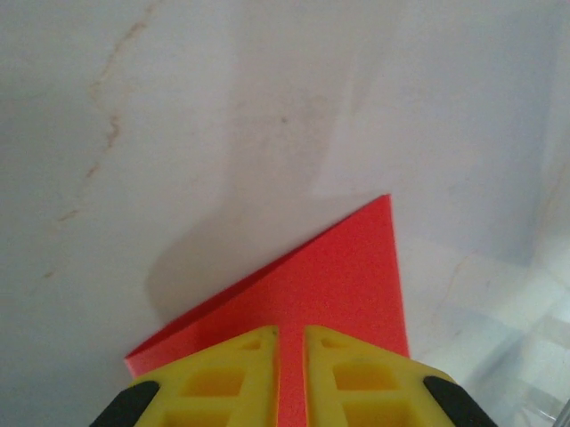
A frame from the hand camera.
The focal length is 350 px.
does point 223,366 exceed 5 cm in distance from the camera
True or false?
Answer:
True
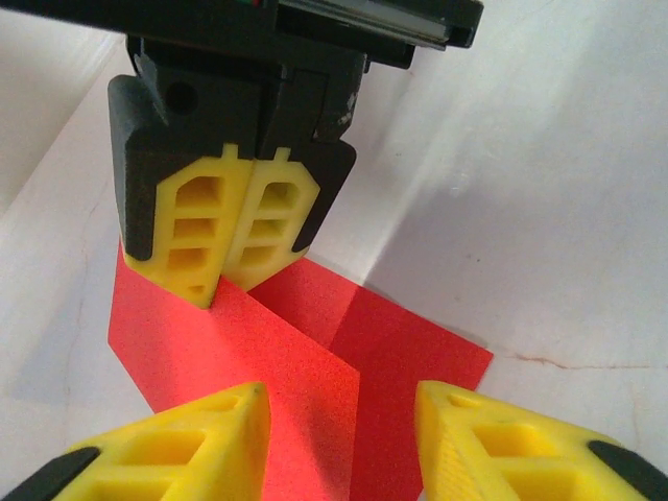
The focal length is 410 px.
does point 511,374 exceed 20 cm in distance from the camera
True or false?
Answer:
False
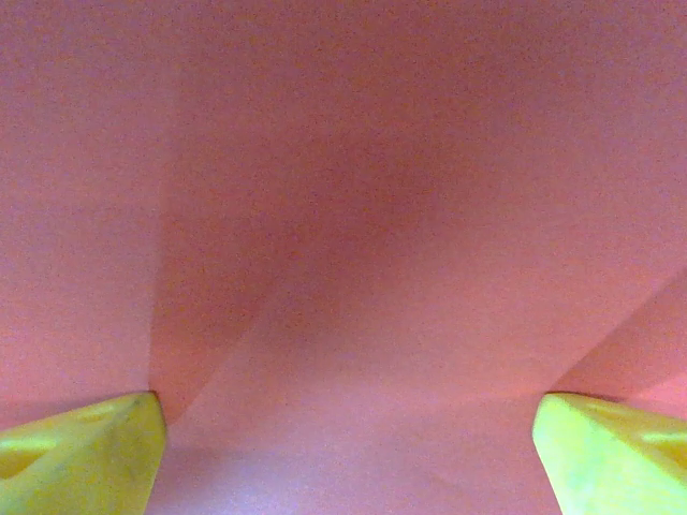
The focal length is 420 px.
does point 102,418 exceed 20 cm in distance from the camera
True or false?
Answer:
False
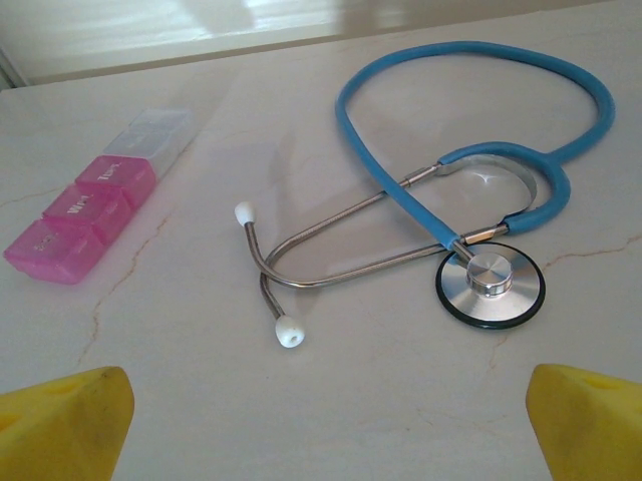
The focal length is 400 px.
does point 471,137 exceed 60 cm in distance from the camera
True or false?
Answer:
False
